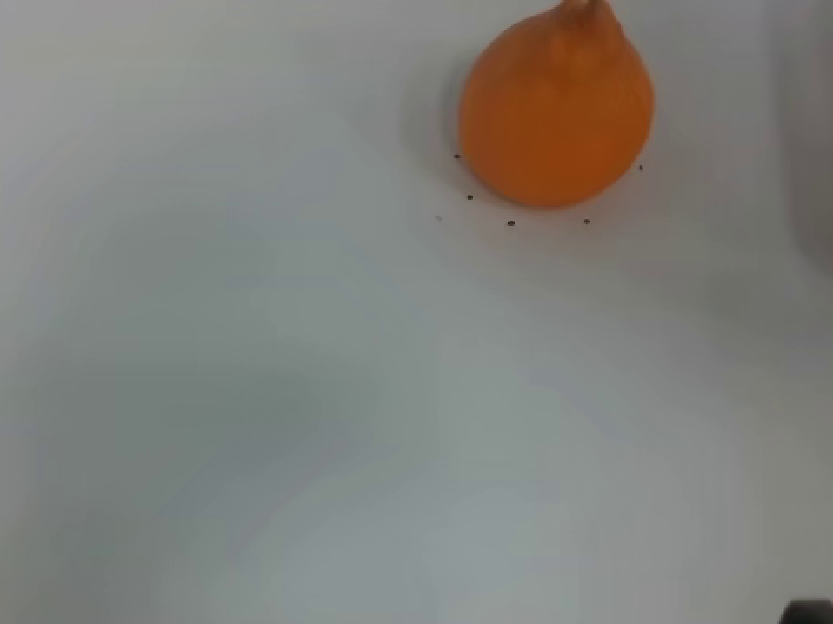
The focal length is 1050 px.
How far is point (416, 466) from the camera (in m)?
0.40
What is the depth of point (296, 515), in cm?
39.1
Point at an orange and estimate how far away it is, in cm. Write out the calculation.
Pixel: (553, 103)
Endpoints: (467, 163), (641, 58)
Apparent span = sqrt((641 - 467)^2 + (163 - 58)^2) = 203 px
Physical span: about 8.3 cm
Depth = focal length * physical span / apparent span = 1050 * 8.3 / 203 = 42.9 cm
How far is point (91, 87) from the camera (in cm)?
53.2
